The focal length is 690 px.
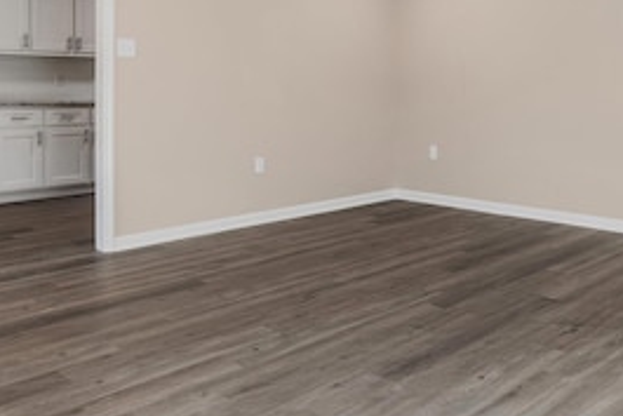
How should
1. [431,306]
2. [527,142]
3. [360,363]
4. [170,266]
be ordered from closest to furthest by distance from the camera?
[360,363], [431,306], [170,266], [527,142]

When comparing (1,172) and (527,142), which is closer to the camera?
(527,142)

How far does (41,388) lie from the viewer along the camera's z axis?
2720 millimetres

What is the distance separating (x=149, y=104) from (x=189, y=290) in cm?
153

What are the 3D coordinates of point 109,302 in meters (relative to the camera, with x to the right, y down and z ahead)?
(-0.98, 0.44, 3.70)

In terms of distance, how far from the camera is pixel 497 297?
350cm

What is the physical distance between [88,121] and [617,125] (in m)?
4.96

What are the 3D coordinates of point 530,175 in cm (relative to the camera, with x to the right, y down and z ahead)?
(176, -27, 531)

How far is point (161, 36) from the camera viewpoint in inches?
187

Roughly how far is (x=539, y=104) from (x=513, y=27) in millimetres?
674

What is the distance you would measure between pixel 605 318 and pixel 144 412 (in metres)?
2.01

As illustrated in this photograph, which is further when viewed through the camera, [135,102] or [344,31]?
[344,31]

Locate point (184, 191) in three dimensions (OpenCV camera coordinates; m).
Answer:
(-0.86, -0.15, 5.03)

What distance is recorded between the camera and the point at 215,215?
5215 millimetres

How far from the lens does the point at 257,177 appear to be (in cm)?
543

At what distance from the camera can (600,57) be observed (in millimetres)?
4703

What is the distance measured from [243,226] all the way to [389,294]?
1.99 m

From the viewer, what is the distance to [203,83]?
5.01 metres

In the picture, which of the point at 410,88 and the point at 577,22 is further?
the point at 410,88

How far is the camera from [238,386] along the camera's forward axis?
8.67 ft

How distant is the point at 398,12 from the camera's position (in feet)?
20.2

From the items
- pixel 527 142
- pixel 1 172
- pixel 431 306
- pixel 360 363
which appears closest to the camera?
pixel 360 363

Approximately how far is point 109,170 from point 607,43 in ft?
11.6
